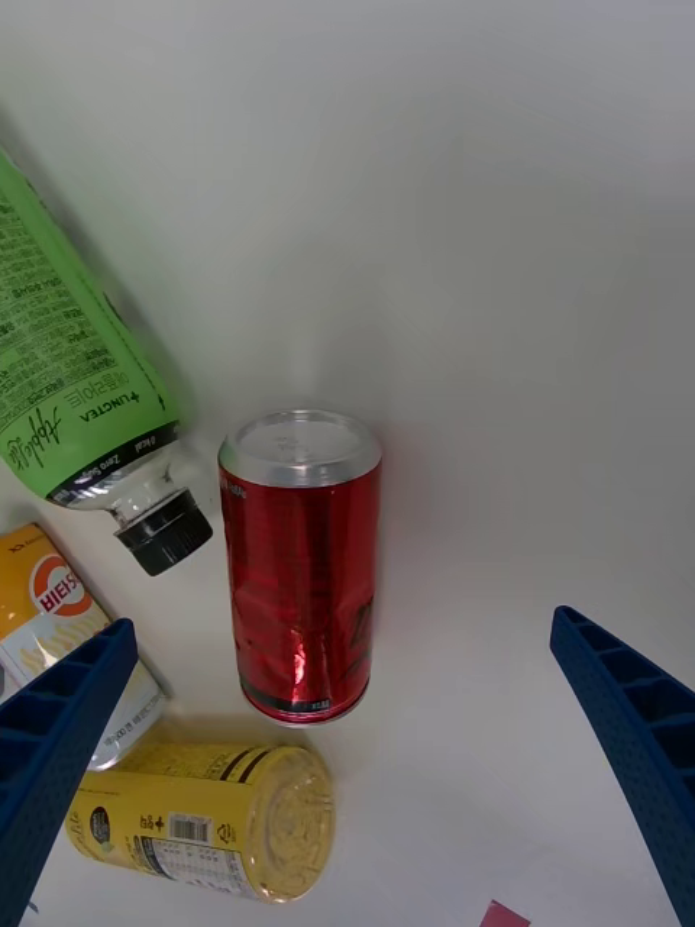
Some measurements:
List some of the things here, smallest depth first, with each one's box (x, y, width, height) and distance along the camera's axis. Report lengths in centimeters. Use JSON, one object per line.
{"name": "red soda can", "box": [220, 410, 161, 316], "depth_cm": 16.0}
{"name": "green plastic bottle", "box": [0, 152, 211, 423], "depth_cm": 18.7}
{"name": "yellow plastic bottle", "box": [65, 743, 269, 159], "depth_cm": 24.7}
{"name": "orange and white can", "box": [0, 524, 165, 247], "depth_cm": 28.9}

